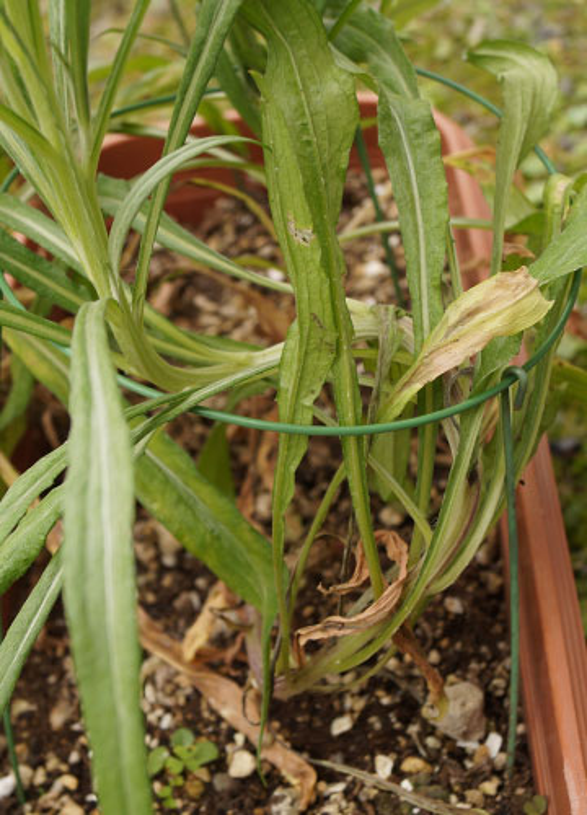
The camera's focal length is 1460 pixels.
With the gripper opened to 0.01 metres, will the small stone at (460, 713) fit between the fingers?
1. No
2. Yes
1. No
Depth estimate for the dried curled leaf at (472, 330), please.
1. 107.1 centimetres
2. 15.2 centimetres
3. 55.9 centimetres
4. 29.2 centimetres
3. 55.9 centimetres
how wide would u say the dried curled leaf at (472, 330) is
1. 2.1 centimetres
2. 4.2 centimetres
1. 2.1 centimetres
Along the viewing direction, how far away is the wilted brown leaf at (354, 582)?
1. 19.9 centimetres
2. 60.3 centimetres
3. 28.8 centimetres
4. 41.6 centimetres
2. 60.3 centimetres
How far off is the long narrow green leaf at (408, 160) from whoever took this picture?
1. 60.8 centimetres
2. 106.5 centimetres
1. 60.8 centimetres
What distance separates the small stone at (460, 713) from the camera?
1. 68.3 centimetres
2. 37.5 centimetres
1. 68.3 centimetres
